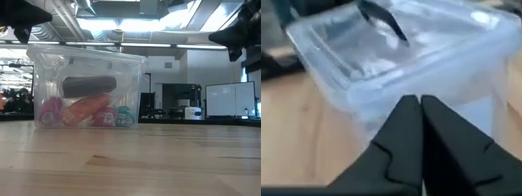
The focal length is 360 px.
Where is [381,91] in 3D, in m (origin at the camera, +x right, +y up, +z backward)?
(-0.009, 0.006, -0.308)

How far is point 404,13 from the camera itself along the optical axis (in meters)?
0.440

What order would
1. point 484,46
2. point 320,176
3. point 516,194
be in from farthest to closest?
point 320,176, point 484,46, point 516,194

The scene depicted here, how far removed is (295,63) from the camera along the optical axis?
71.7cm

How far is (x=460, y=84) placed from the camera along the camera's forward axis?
337mm

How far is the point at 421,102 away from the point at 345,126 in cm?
42.4

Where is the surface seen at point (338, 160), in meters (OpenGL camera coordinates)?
(-0.065, -0.076, -0.456)

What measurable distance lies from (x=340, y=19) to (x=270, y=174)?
0.212m

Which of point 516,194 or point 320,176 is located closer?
point 516,194

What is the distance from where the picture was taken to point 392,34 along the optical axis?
0.409m

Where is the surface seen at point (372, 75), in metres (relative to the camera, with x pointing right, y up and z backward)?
(-0.017, 0.020, -0.322)

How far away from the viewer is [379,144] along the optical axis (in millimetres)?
75

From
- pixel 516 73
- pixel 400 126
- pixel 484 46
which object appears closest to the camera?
pixel 400 126

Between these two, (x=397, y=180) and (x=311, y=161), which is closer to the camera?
(x=397, y=180)

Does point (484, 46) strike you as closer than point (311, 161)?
Yes

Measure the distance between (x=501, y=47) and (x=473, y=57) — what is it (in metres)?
0.030

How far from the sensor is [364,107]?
1.008ft

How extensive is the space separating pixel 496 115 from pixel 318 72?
0.625 feet

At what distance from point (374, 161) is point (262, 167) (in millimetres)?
442

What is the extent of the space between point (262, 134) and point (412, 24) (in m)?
0.282

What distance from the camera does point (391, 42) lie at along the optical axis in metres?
0.396

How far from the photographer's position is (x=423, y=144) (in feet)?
0.269

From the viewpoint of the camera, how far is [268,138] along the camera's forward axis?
525 millimetres
